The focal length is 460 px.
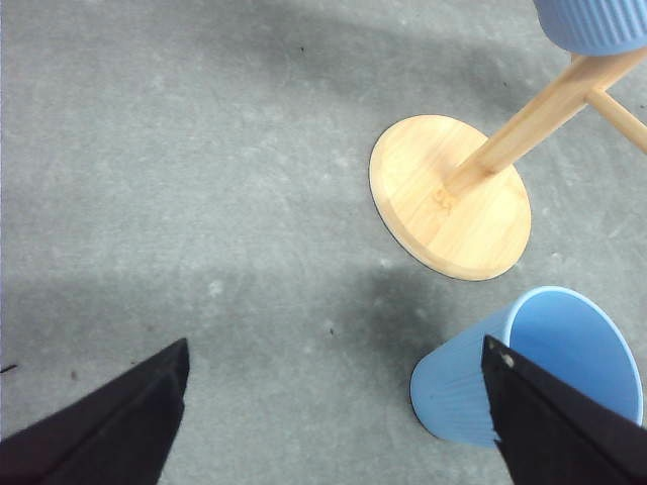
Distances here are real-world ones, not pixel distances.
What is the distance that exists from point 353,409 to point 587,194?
33.9 cm

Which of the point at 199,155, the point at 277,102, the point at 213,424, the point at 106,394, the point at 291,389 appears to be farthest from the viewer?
the point at 277,102

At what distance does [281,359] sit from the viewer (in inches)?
11.09

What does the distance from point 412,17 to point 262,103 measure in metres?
0.220

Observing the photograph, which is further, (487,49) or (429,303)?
(487,49)

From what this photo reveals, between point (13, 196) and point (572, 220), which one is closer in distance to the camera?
point (13, 196)

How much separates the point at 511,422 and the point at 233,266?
217 millimetres

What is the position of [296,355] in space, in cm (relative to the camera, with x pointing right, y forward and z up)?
(-2.5, 28.6, -7.1)

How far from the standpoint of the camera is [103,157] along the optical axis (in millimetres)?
292

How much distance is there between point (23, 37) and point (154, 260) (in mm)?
178

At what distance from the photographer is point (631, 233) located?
46.7cm

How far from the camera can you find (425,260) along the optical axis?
0.350 metres

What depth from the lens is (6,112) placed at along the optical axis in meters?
0.280

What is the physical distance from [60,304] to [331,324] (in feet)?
0.514

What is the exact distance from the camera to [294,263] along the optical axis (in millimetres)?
312

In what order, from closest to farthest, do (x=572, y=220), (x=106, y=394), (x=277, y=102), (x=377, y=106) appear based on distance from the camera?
(x=106, y=394) < (x=277, y=102) < (x=377, y=106) < (x=572, y=220)

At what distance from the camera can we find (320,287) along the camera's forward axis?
0.312 metres

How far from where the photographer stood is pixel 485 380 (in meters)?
0.121

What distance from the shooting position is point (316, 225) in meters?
0.331

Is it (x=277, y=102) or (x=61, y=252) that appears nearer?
(x=61, y=252)

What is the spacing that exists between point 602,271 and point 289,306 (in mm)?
305

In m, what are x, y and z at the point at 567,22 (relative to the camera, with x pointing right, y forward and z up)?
(0.108, 0.215, 0.102)

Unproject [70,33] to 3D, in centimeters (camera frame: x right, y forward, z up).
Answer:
(-18.4, 31.9, 14.4)
